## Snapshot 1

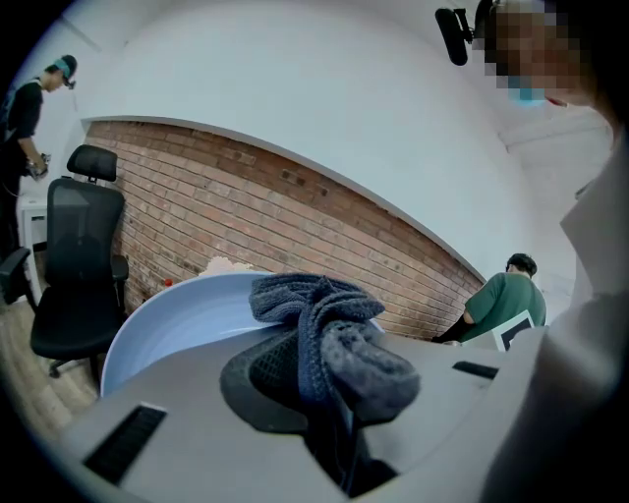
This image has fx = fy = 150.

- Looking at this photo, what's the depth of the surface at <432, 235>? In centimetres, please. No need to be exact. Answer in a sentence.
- The estimated depth of the surface at <432, 235> from the camera is 67 cm.
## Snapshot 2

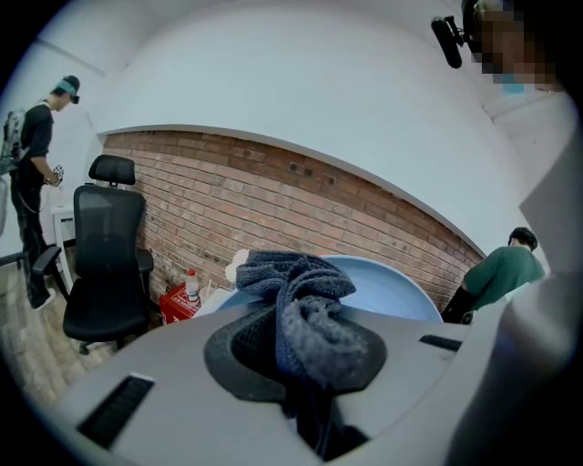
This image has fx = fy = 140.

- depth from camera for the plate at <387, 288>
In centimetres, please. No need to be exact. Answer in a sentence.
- As far as I can tell, the plate at <387, 288> is 12 cm from the camera.
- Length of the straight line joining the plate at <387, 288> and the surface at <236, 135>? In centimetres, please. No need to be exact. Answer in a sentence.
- Between the plate at <387, 288> and the surface at <236, 135>, the distance is 76 cm.
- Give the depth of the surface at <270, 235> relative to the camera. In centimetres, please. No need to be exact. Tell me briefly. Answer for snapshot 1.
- The surface at <270, 235> sits 67 cm from the camera.
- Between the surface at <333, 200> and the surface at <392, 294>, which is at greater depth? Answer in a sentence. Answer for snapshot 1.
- Checking the surface at <333, 200> against the surface at <392, 294>, the farther from the camera turns out to be the surface at <392, 294>.
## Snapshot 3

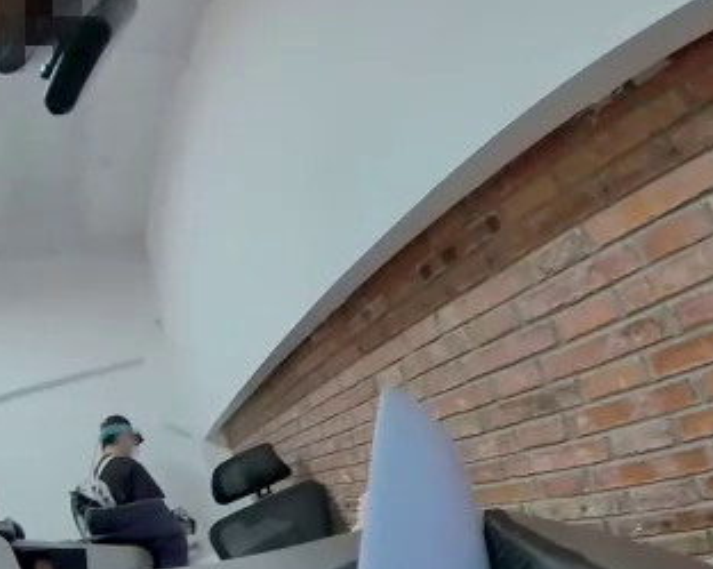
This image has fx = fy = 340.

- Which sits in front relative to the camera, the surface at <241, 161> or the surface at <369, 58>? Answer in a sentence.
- Comparing how far the surface at <241, 161> and the surface at <369, 58> are from the camera, the nearer is the surface at <369, 58>.
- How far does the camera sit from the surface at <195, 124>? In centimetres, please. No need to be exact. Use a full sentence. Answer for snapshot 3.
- The distance from the camera to the surface at <195, 124> comes out to 158 cm.
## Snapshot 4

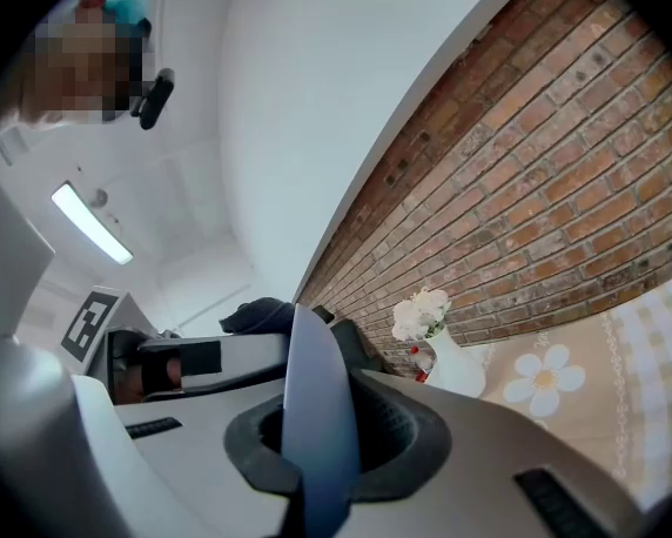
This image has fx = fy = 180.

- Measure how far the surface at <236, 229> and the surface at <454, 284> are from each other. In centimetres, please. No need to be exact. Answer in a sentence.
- Measured point to point, the surface at <236, 229> and the surface at <454, 284> are 292 cm apart.
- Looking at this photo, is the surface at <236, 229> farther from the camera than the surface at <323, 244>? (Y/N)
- Y
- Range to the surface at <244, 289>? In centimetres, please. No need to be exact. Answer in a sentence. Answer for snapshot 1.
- The surface at <244, 289> lies at roughly 11 cm from the camera.
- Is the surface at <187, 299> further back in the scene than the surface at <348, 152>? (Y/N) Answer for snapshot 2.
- Y
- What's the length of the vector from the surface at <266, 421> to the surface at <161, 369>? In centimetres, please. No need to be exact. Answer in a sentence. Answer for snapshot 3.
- The surface at <266, 421> and the surface at <161, 369> sit about 151 cm from each other.
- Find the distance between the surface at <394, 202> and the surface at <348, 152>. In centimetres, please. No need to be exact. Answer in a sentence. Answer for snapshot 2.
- The surface at <394, 202> and the surface at <348, 152> are 41 cm apart.
